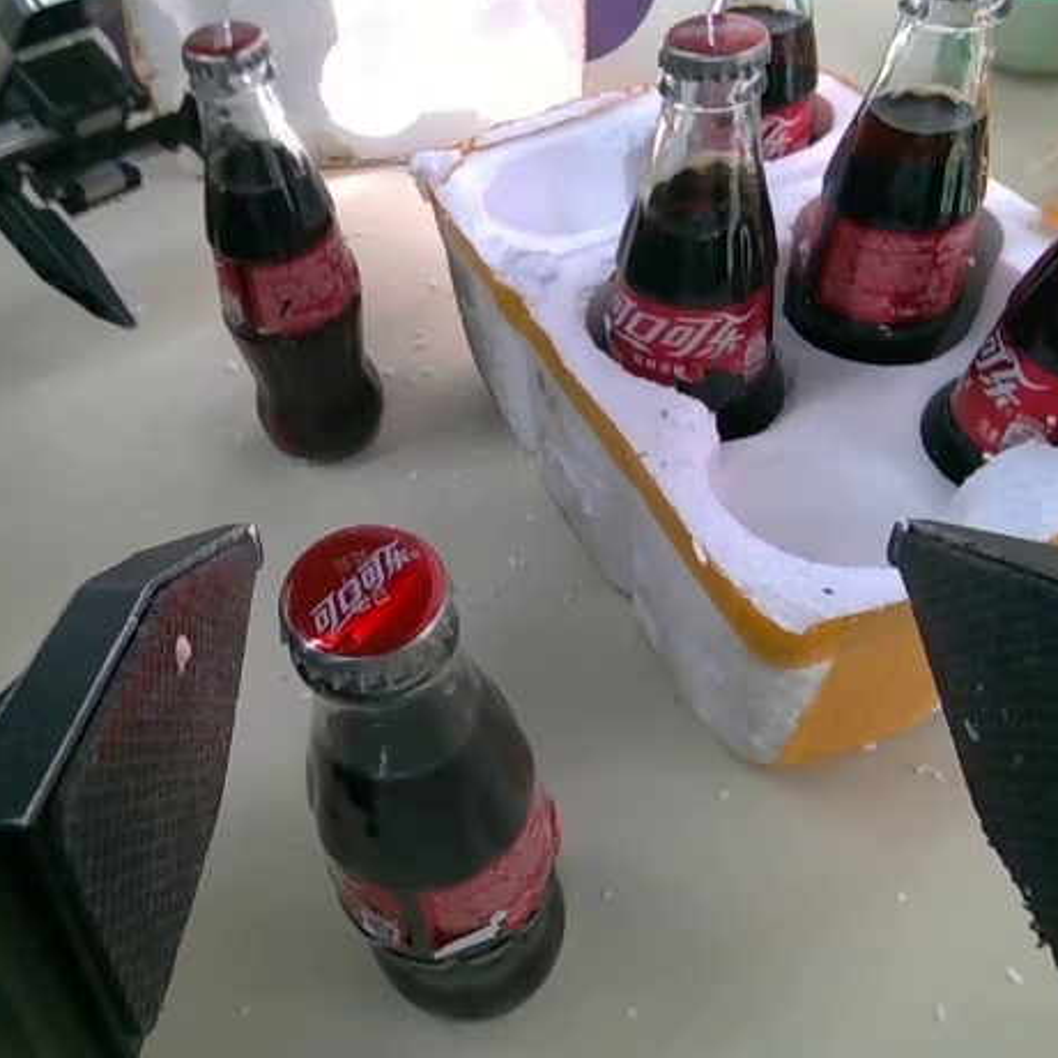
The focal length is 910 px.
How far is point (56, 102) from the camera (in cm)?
33.0
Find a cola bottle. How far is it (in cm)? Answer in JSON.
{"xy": [435, 810], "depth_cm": 17.2}
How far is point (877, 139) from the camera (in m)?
0.27
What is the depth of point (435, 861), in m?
0.18
